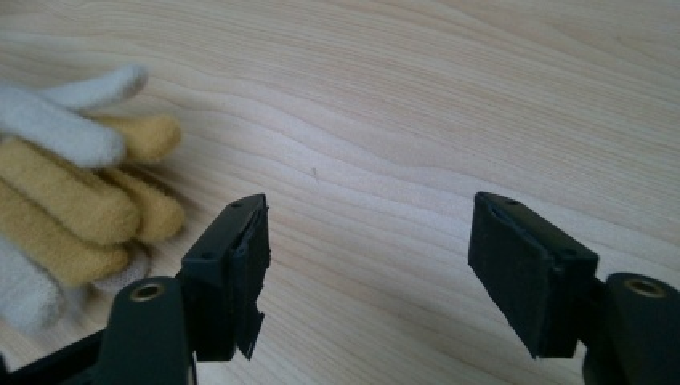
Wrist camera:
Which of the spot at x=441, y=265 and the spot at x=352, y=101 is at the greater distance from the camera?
spot at x=352, y=101

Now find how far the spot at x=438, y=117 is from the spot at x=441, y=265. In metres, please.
0.077

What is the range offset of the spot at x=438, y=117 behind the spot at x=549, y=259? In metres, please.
0.113

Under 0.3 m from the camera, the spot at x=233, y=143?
yep

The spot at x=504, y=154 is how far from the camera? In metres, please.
0.167

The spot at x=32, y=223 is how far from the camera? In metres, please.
0.144

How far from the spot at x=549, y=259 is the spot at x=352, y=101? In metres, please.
0.144

